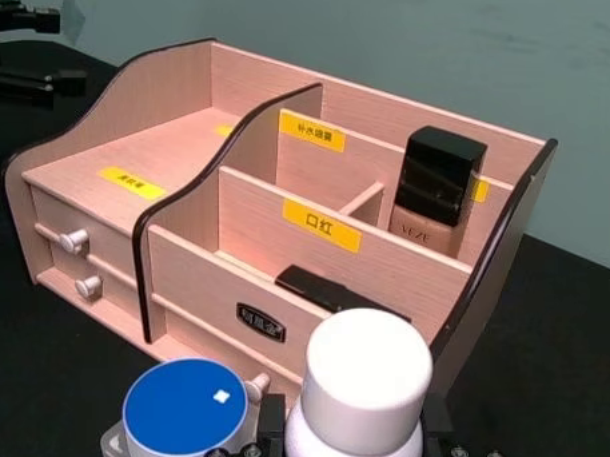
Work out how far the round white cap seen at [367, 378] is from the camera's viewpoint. From the viewpoint of this photo, the round white cap seen at [367, 378] is 130 millimeters away.
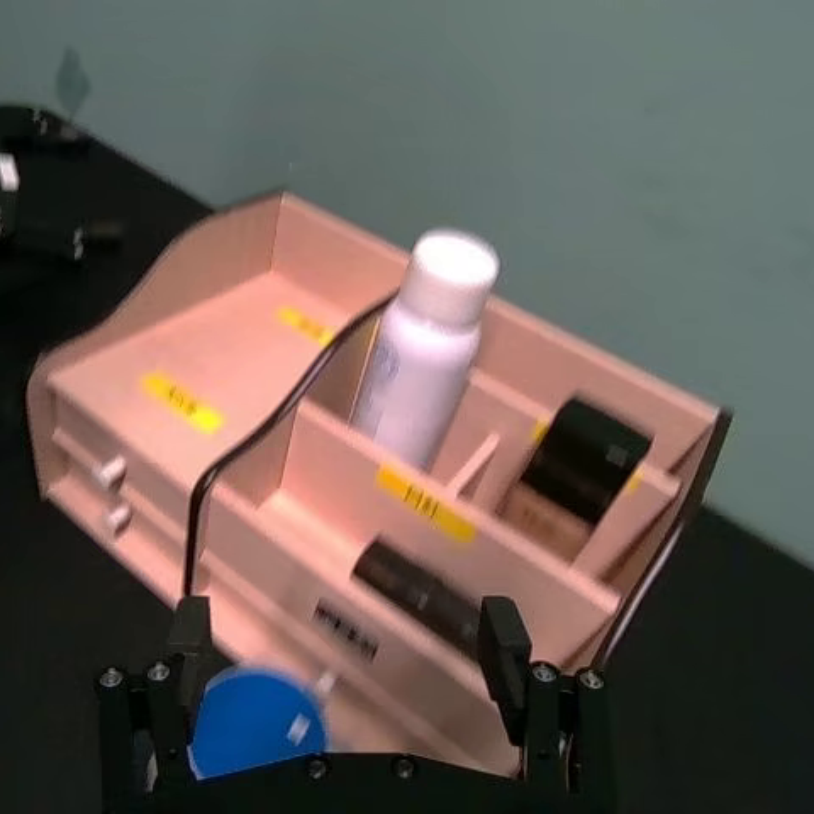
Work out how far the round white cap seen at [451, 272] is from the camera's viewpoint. From the viewpoint of this photo, the round white cap seen at [451, 272] is 257 millimeters away.
